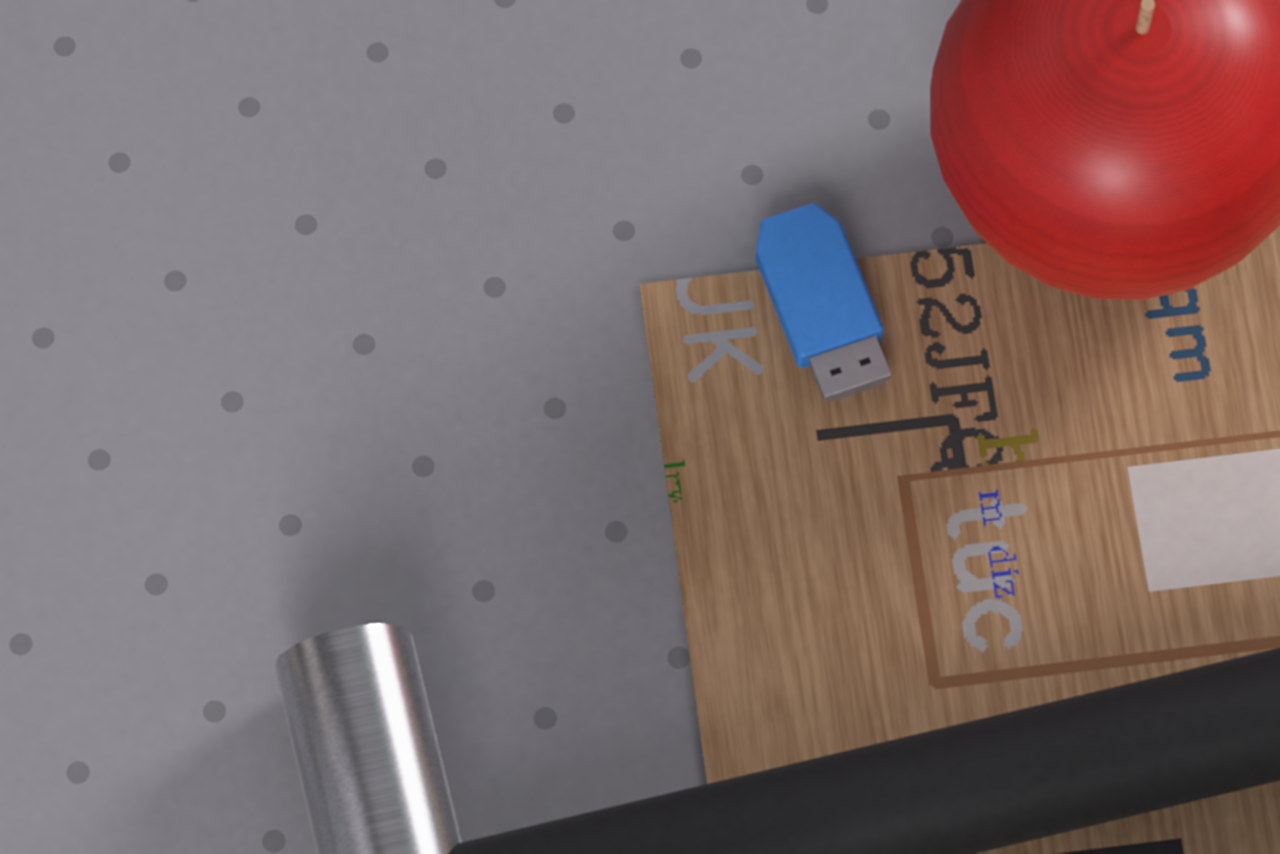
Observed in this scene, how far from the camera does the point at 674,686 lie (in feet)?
2.877

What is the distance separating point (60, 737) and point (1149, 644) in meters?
0.211

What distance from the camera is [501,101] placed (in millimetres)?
920

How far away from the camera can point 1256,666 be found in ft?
2.802

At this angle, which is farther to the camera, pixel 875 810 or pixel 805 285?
pixel 805 285

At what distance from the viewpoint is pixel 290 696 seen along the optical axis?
856mm

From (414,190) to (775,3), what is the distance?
0.084 meters

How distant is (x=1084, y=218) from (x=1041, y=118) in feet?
0.068

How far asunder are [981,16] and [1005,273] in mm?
65

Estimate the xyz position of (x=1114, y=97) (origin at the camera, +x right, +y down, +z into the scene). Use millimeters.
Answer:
(89, -61, 845)

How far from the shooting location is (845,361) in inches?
35.17

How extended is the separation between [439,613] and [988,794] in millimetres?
115

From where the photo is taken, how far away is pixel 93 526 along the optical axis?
0.889 metres

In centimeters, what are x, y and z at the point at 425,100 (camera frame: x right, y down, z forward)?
(-4.4, -6.6, 92.0)

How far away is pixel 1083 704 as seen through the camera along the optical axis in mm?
852

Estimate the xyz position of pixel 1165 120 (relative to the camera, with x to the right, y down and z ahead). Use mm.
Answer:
(98, -57, 845)

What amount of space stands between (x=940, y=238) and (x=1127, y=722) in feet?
0.380

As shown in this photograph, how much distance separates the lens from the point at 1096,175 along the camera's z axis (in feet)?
2.782

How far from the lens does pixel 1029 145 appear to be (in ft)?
2.793
